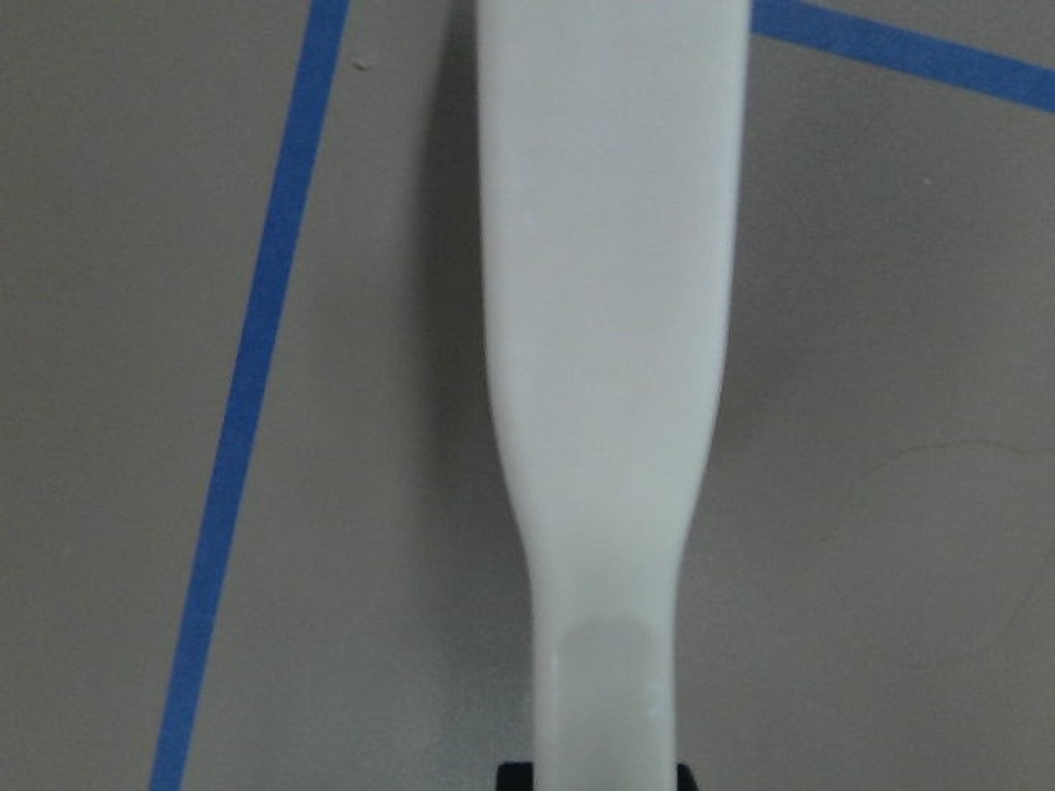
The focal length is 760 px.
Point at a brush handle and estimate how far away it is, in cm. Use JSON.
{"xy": [614, 98], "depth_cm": 14.3}
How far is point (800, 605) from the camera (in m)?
0.224
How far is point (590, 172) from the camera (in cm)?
14.4
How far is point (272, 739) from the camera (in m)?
0.238
